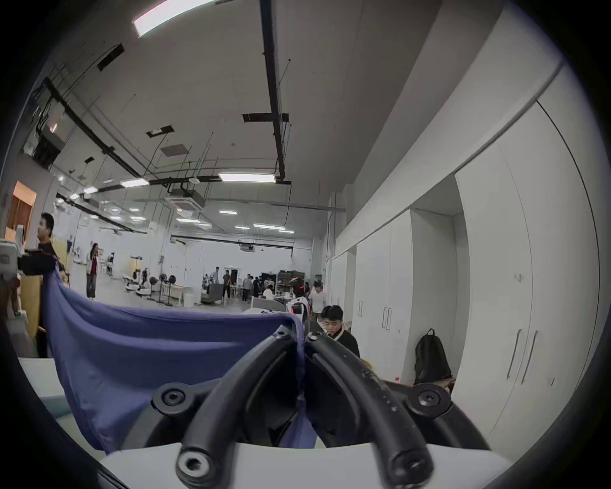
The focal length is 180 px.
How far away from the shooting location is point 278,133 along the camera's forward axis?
244.4 centimetres

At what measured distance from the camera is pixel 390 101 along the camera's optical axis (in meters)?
2.844

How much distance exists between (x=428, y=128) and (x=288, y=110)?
343.3 centimetres

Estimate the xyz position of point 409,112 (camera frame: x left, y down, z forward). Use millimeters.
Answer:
(-1947, -2487, 2416)

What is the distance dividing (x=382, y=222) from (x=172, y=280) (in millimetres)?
6721

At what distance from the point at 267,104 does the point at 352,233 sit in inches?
142.68

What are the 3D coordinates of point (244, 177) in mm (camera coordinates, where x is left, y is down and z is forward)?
(1211, -1337, 3269)

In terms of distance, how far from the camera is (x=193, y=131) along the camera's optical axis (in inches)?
153.51

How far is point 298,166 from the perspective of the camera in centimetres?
569.8

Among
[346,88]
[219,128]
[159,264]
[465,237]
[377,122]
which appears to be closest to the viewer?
[465,237]

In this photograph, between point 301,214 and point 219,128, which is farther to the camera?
point 301,214

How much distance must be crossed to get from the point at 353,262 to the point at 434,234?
8.020 feet

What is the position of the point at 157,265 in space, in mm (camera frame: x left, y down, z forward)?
(6242, 880, 5899)

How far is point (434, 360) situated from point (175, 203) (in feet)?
20.442

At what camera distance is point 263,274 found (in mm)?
7243

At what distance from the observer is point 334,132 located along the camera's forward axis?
4122 mm

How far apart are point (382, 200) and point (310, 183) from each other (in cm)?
462.1

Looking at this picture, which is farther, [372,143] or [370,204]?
[372,143]

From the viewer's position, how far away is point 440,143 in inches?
43.48

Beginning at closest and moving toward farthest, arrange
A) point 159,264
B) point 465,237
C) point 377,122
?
point 465,237
point 377,122
point 159,264

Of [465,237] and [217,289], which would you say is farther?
[217,289]

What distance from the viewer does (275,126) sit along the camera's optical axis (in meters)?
2.294

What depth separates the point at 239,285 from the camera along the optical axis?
279.13 inches
